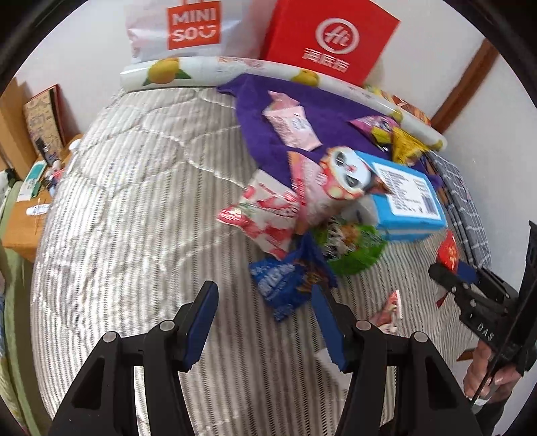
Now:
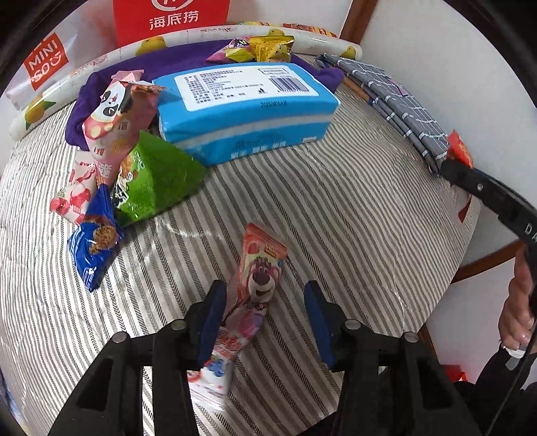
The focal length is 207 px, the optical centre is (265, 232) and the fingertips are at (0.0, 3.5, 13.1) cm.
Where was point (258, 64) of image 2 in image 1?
[412, 172]
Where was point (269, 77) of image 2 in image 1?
[421, 194]
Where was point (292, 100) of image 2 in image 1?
[431, 222]
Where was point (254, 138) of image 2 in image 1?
[401, 236]
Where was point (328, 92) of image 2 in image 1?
[443, 215]
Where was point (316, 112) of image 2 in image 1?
[433, 229]
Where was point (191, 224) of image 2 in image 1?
[359, 288]
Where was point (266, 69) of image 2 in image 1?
[417, 182]
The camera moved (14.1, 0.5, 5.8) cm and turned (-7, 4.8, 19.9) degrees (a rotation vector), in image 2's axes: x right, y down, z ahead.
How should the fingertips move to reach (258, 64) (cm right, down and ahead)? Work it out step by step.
In image 1: (412, 172)
Lens distortion: too large to triangulate
Depth ~ 15.5 cm
Right of the camera ~ -0.7 cm
Down from the camera ~ -16.8 cm
From the fingertips = (right, down, depth) - fingertips = (-0.7, -16.8, 15.5) - (0.0, 3.5, 13.1) = (-0.7, -20.3, 2.4) cm
Between the fingers? no
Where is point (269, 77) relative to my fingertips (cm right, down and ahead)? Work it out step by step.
In image 1: (421, 194)
Lens distortion: too large to triangulate
Depth ~ 14.4 cm
Right of the camera ~ 0.4 cm
Down from the camera ~ -13.7 cm
From the fingertips = (right, down, depth) - fingertips = (0.4, -13.7, 14.4) - (0.0, 3.5, 13.1) = (0.4, -17.2, 1.3) cm
Between the fingers? no
